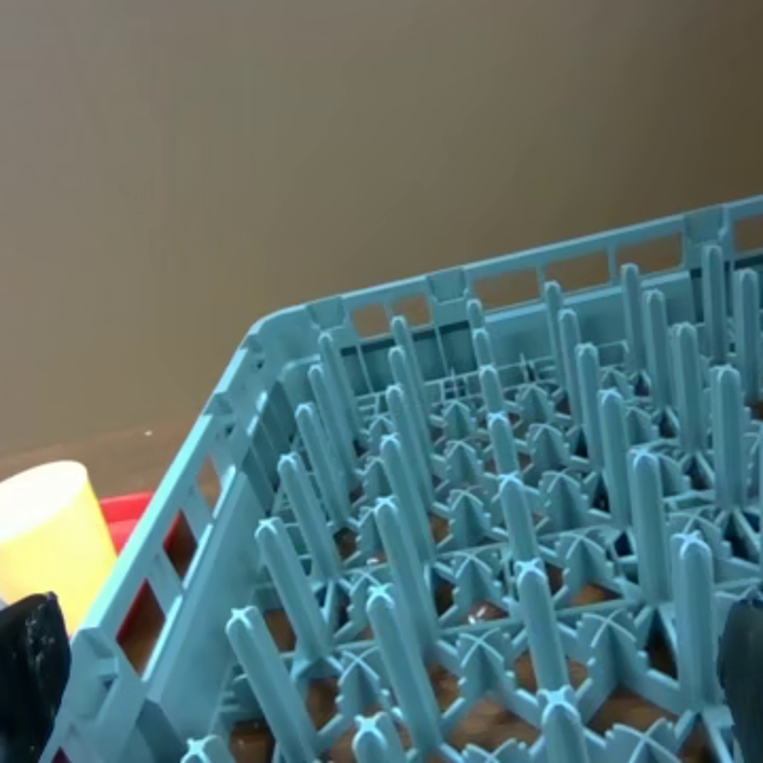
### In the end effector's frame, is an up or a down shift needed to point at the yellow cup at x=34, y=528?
It's down in the gripper's frame.

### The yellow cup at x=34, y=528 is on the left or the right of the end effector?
Pretty sure it's left.

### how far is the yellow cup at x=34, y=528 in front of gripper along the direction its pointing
About 22.3 cm along the axis.

